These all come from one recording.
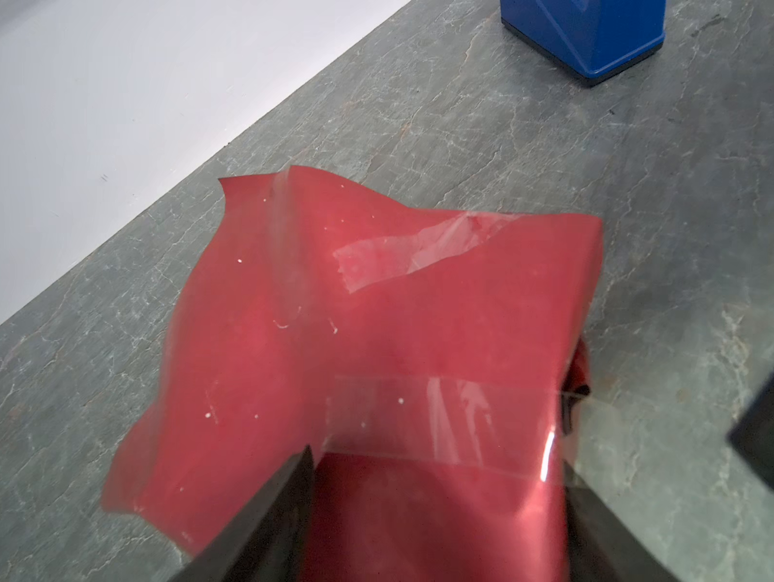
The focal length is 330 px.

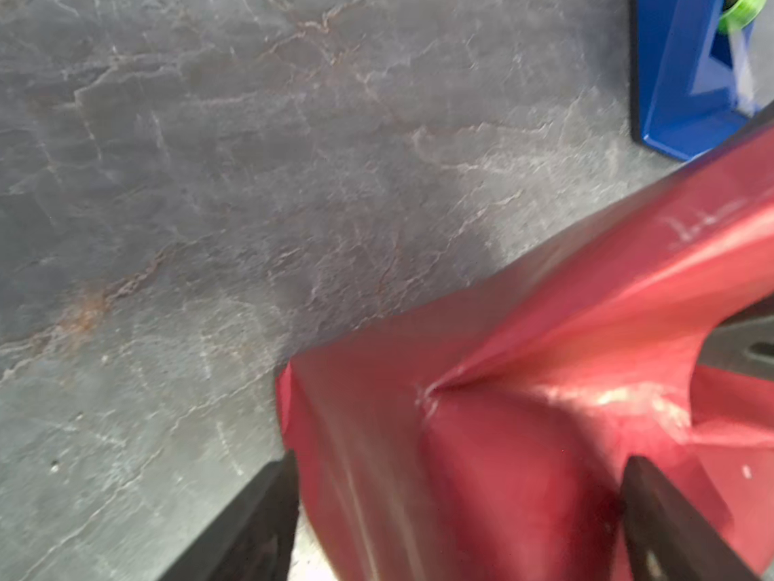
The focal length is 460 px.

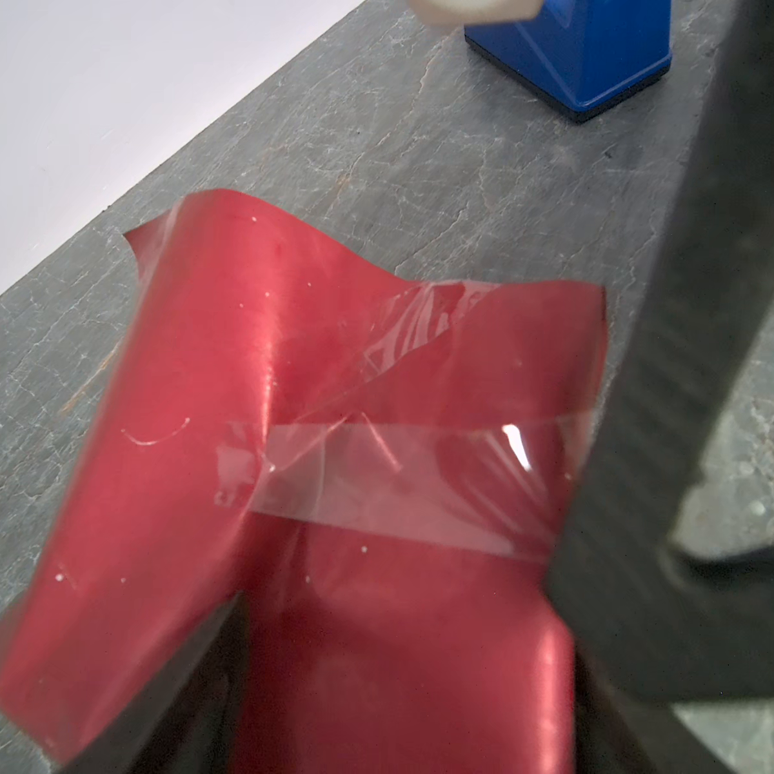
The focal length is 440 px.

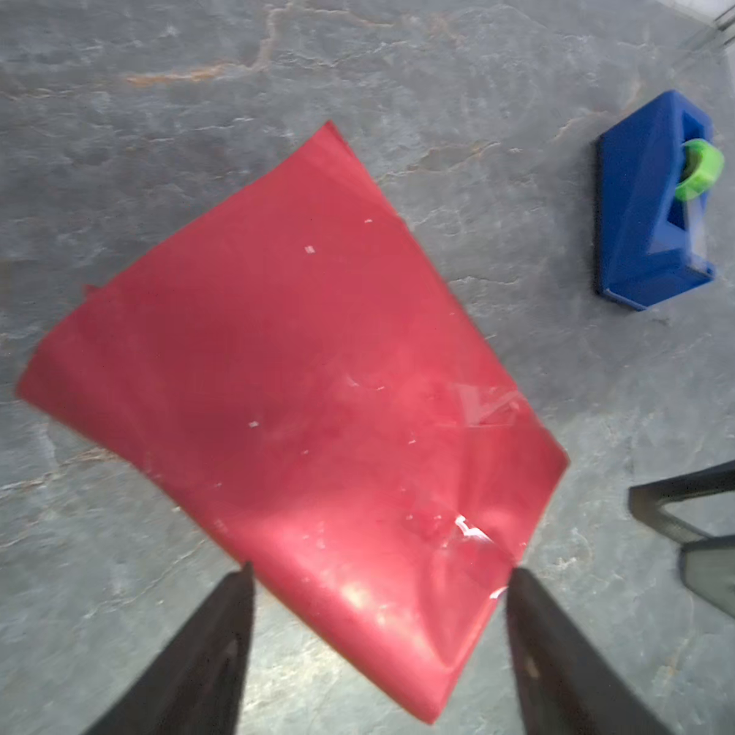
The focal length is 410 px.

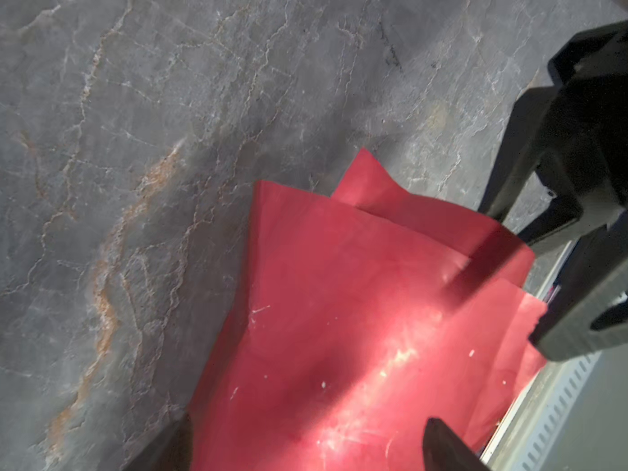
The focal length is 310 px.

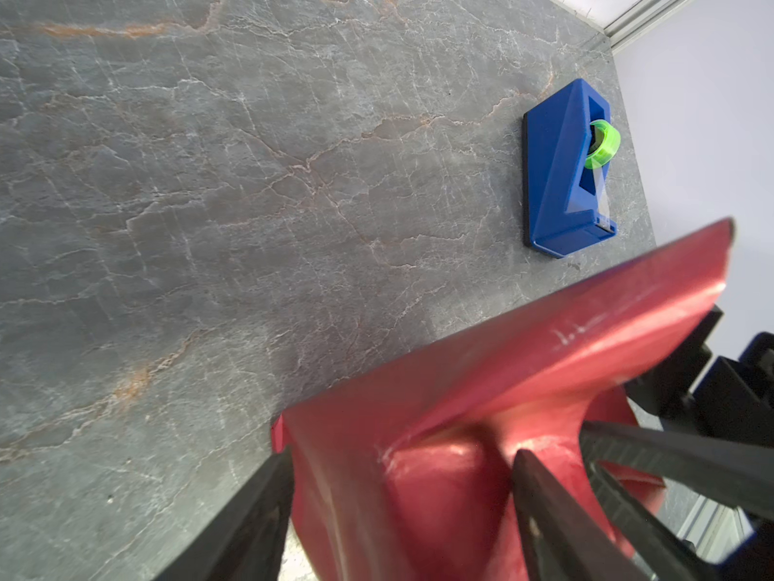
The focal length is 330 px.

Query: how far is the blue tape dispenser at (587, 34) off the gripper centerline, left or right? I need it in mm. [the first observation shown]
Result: 125 millimeters to the right
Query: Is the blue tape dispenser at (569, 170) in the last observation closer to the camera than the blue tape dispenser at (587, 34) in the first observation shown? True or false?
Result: false
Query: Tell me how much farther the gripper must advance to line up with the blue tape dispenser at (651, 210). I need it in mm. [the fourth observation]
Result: about 283 millimeters
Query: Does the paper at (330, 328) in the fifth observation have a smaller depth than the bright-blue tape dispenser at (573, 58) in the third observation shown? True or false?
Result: true
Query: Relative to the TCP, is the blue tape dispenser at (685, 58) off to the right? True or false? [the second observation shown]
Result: true
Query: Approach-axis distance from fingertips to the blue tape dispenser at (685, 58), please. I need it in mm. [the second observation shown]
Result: about 267 millimeters
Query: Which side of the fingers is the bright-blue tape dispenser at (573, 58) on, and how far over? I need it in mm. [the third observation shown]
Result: 107 millimeters to the right
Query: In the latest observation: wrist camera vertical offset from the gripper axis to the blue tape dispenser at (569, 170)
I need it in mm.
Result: 39 millimeters up
